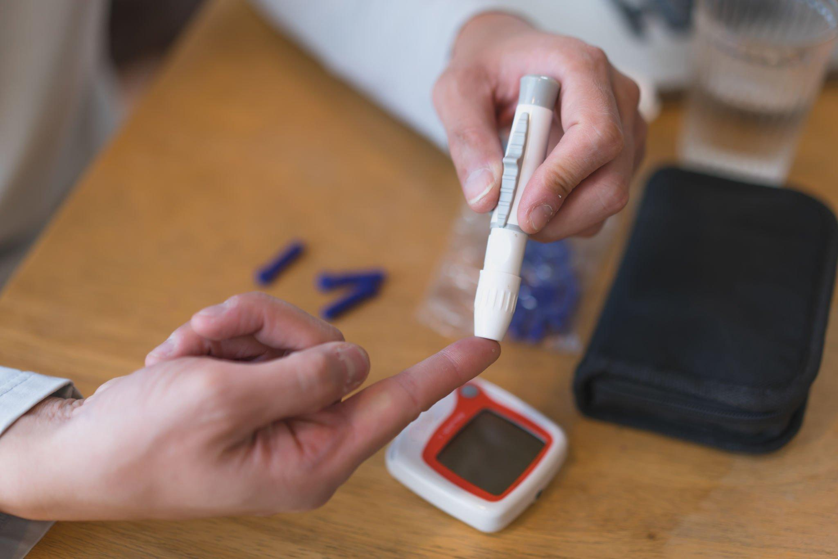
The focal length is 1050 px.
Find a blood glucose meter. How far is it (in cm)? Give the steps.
Pixel: (478, 454)
Opposite edges: (386, 458), (566, 452)
Span in pixels = √((566 − 386)² + (458 − 452)²) = 180 px
Physical span ≈ 6.9 cm
Depth = focal length × physical span / span in pixels = 1050 × 6.9 / 180 = 40.2 cm
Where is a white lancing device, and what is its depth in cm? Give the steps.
Pixel: (507, 208)
Opposite edges: (487, 337), (539, 75)
Span in pixels = √((539 − 487)² + (337 − 75)²) = 267 px
Physical span ≈ 9.8 cm
Depth = focal length × physical span / span in pixels = 1050 × 9.8 / 267 = 38.5 cm
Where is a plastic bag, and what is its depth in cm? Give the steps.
Pixel: (535, 293)
Opposite edges: (430, 287), (592, 276)
Span in pixels = √((592 − 430)² + (287 − 276)²) = 162 px
Physical span ≈ 7.4 cm
Depth = focal length × physical span / span in pixels = 1050 × 7.4 / 162 = 48.0 cm
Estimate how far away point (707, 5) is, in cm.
50.4
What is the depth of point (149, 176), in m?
0.53
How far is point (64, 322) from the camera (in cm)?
45.9
